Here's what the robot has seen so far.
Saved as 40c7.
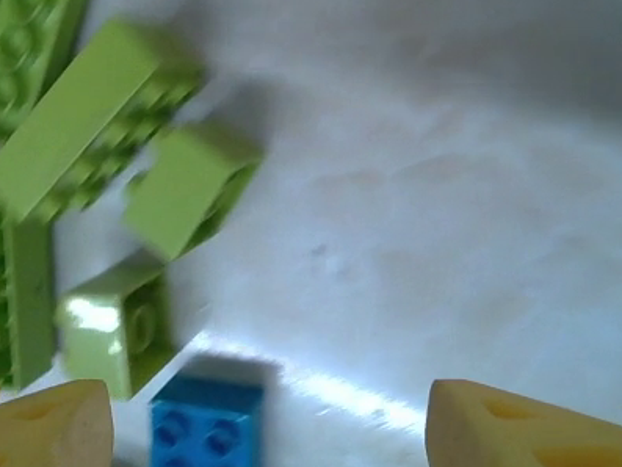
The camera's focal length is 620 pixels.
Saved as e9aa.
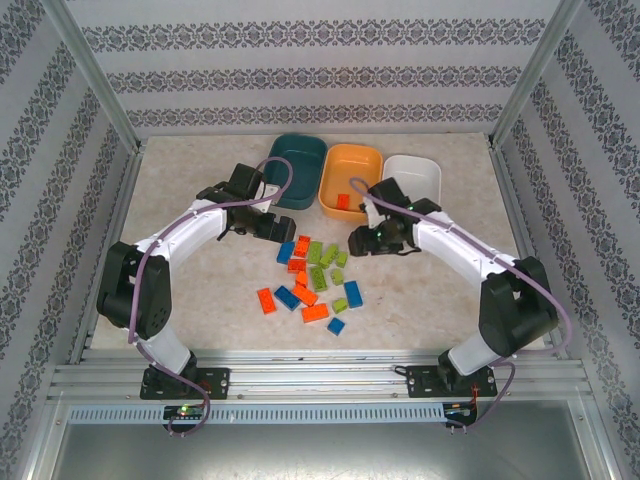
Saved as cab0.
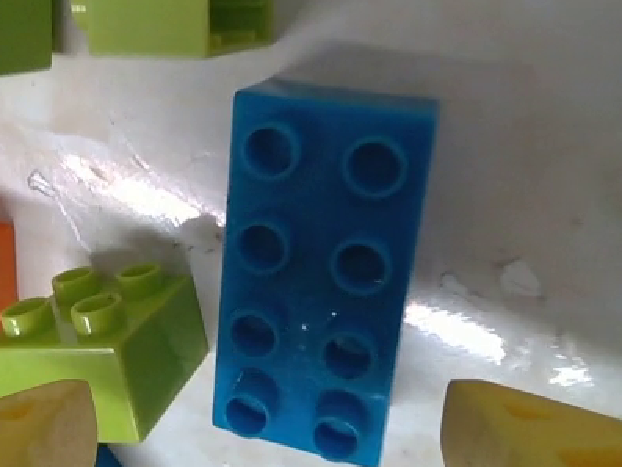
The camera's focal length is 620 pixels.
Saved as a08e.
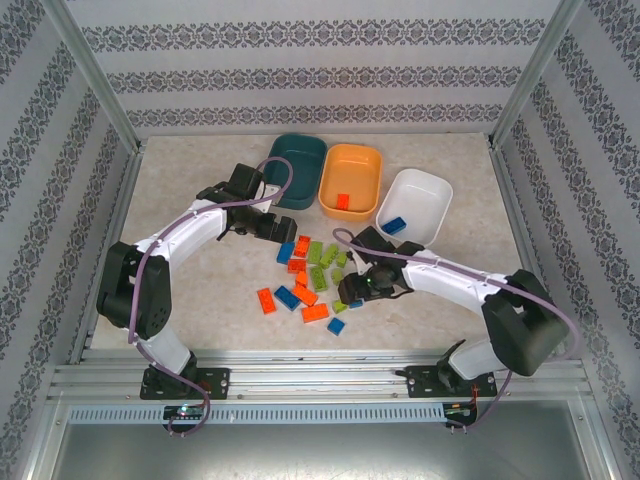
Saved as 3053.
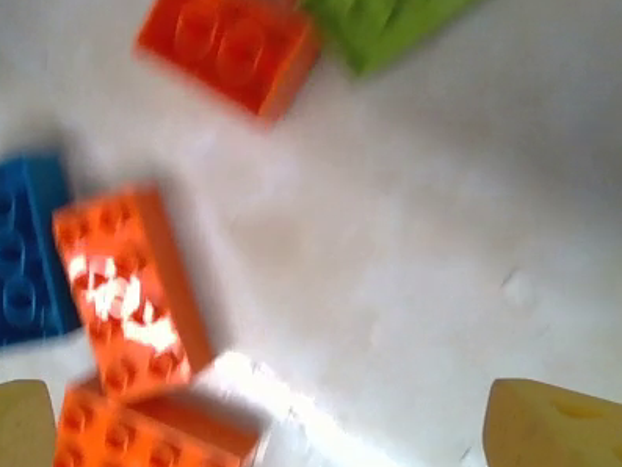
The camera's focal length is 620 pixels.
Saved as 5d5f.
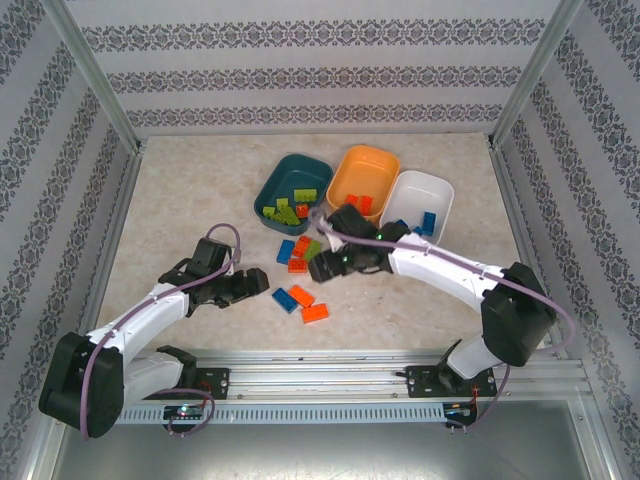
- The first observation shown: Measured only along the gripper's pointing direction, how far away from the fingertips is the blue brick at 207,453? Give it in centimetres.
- roughly 5.9 centimetres
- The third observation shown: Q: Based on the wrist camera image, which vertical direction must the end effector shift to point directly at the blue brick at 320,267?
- up
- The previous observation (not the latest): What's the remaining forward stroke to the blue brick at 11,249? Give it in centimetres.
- roughly 10.9 centimetres
